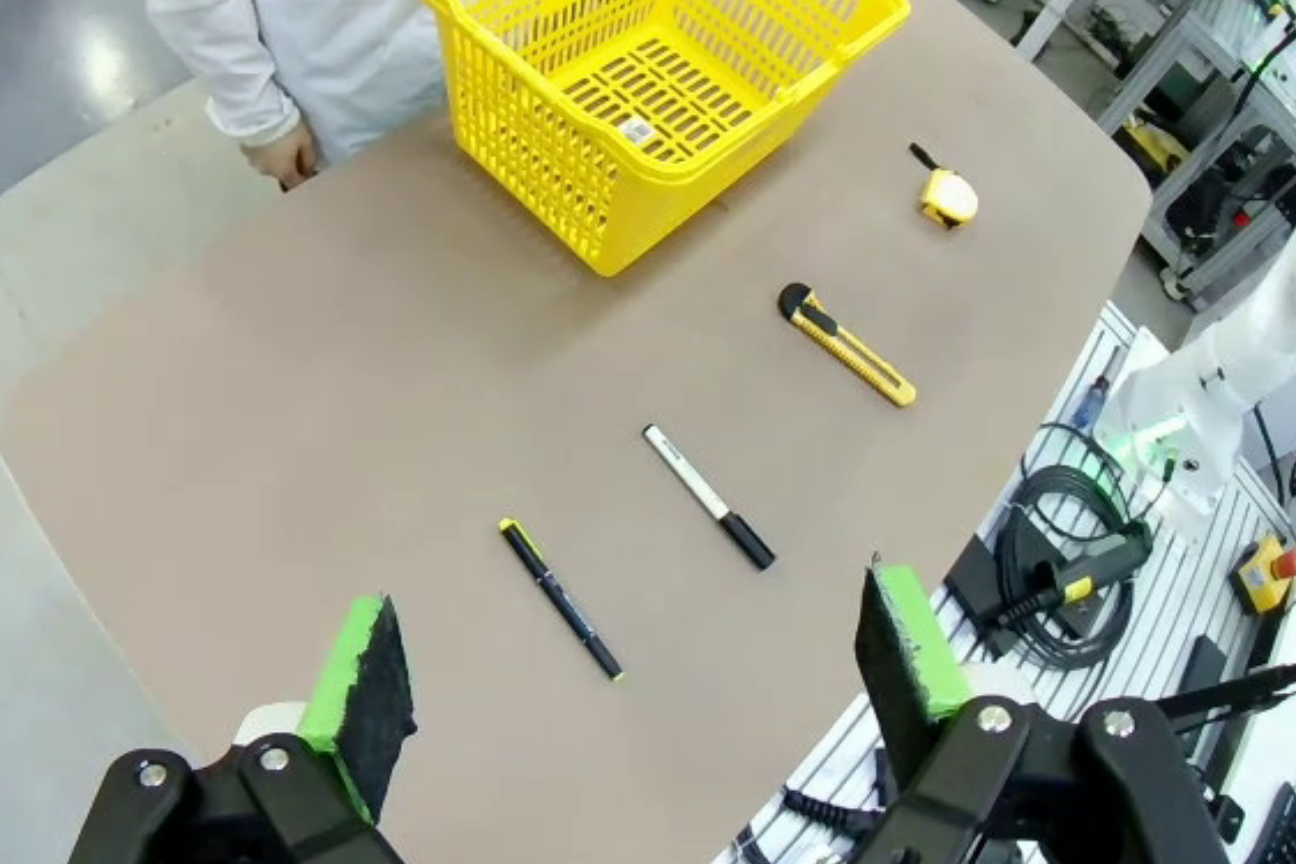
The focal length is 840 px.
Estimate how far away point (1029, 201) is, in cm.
82.8
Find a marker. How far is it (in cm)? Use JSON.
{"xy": [722, 514], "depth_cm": 59.4}
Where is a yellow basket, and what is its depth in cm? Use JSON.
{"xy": [642, 35], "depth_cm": 80.8}
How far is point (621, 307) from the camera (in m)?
0.667
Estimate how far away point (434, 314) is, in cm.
63.5
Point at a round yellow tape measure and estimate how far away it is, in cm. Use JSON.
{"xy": [948, 199], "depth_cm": 76.5}
